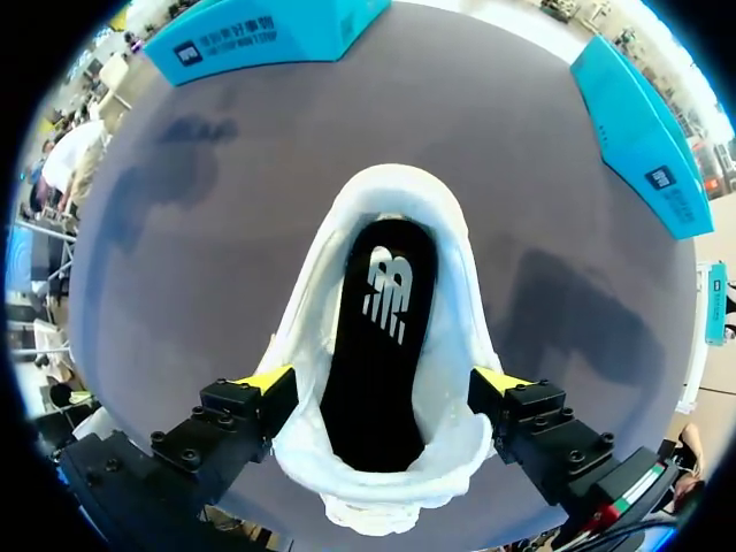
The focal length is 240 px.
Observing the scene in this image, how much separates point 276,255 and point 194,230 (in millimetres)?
110

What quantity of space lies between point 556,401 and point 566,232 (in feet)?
0.74

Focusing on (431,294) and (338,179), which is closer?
(431,294)

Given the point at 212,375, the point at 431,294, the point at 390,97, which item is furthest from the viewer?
the point at 390,97

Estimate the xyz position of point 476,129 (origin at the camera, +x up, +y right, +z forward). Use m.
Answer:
(0.166, 0.100, 0.211)

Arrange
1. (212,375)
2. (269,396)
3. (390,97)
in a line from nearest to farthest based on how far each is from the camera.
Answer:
(269,396) < (212,375) < (390,97)

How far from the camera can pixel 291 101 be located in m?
0.21

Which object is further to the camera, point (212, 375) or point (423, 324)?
point (212, 375)

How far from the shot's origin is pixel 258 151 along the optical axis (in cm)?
20.1

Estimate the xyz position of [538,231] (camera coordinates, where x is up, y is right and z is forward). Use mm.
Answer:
(52, 156, 206)

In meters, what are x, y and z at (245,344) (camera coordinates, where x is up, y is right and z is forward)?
(-0.056, -0.126, 0.189)

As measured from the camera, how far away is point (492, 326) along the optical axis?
198mm

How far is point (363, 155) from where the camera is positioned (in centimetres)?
20.3

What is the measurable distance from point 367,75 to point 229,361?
34.9 cm

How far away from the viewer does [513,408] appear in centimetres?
6.5

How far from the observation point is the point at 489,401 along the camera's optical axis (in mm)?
82

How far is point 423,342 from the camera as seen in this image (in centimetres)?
14.6

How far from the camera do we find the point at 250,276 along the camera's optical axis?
193mm

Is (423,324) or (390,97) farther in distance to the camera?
(390,97)

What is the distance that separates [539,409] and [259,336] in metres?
0.21

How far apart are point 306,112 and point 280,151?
0.06 m

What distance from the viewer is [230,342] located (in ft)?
0.62

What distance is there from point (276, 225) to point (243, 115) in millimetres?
169
